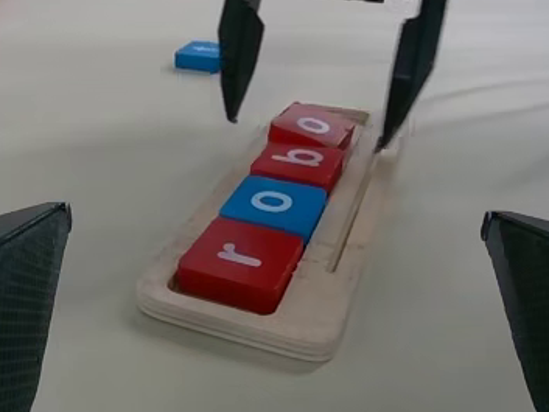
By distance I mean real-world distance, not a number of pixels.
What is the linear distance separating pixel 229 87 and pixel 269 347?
0.124 metres

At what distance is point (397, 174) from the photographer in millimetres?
246

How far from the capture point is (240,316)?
0.540 ft

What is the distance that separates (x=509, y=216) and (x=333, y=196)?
12.1 cm

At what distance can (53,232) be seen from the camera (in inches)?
3.61

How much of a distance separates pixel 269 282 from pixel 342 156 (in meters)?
0.082

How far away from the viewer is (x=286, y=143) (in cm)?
23.7

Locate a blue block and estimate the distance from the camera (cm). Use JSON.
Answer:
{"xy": [196, 53], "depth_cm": 32.2}

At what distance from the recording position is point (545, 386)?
0.086 m

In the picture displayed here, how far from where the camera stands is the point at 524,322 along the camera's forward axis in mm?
92

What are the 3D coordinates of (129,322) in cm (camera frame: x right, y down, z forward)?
(-4.1, 3.3, 17.1)

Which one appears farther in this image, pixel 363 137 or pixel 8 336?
pixel 363 137

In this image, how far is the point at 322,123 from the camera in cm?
23.9

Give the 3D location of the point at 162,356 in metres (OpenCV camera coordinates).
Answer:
(-0.030, 0.040, 0.161)

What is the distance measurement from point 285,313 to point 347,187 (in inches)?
2.90

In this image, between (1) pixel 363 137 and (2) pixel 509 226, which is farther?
(1) pixel 363 137

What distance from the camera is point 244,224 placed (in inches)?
7.57

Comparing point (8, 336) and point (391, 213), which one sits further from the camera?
point (391, 213)
